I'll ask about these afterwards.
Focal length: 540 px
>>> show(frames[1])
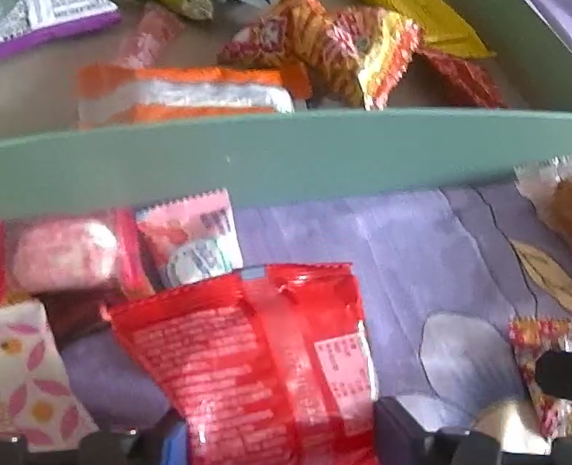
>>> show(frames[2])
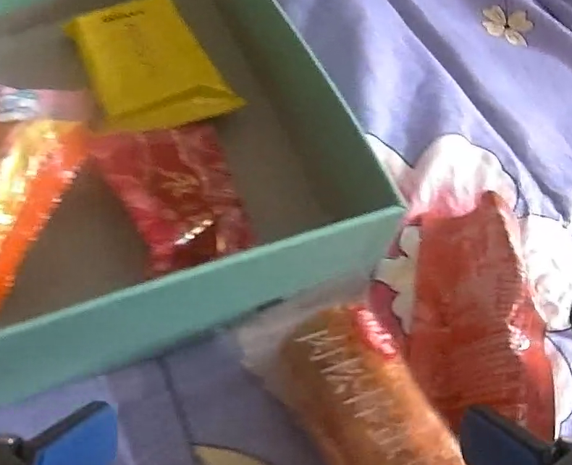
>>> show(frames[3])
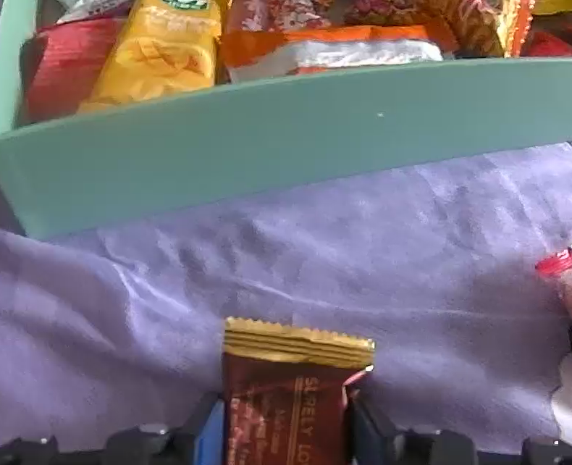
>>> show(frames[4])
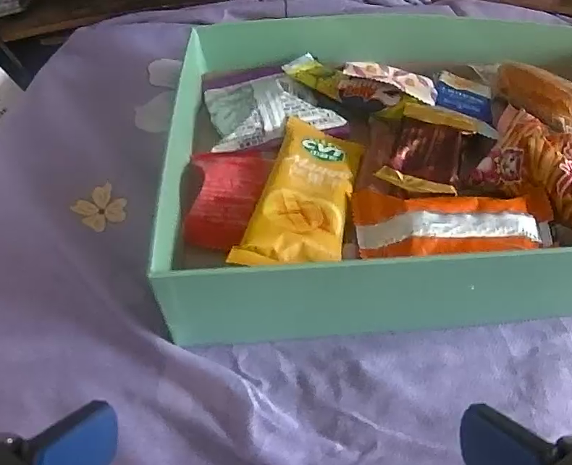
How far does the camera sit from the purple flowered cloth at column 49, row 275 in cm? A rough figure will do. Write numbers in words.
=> Thirty centimetres.
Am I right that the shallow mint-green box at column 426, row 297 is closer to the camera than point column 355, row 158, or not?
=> Yes.
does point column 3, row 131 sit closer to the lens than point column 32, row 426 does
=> No.
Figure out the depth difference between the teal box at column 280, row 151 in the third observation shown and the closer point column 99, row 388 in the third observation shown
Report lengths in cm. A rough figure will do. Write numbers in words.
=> Three centimetres.
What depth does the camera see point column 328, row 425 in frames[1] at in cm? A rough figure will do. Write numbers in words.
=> Fourteen centimetres.
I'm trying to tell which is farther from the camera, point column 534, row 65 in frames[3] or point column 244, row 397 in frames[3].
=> Point column 534, row 65 in frames[3].
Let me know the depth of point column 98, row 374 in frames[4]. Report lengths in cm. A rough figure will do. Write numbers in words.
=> Twenty-five centimetres.
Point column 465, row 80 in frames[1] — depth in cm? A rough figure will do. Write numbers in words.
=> Thirty-two centimetres.
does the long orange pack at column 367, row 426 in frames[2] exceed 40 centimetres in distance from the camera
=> No.
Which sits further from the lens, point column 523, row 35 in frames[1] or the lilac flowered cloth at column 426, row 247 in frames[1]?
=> Point column 523, row 35 in frames[1].
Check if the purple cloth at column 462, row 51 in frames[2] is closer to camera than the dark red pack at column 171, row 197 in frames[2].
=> No.
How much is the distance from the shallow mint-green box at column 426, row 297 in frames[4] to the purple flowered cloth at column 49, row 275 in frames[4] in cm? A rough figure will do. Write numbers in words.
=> Twenty-one centimetres.
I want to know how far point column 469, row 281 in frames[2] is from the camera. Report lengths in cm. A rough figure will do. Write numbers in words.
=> Twenty-one centimetres.
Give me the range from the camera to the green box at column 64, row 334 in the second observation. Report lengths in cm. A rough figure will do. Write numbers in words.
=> Fifteen centimetres.
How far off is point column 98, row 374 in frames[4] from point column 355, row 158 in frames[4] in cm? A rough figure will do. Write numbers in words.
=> Twenty centimetres.
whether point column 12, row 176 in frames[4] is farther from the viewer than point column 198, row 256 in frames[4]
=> Yes.
